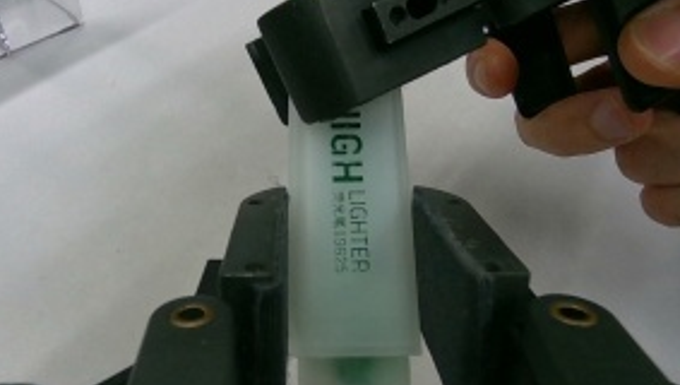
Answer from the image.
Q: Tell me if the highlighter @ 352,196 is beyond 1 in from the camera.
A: yes
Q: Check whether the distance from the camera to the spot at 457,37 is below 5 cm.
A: no
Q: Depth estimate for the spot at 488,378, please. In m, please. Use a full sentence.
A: Along the camera's viewing axis, the spot at 488,378 is 0.075 m out.
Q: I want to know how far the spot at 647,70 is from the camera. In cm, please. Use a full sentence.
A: From the viewpoint of this photo, the spot at 647,70 is 12.4 cm away.
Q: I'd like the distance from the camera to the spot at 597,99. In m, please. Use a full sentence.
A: Along the camera's viewing axis, the spot at 597,99 is 0.148 m out.
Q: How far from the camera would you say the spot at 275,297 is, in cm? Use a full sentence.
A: In camera coordinates, the spot at 275,297 has a depth of 6.9 cm.
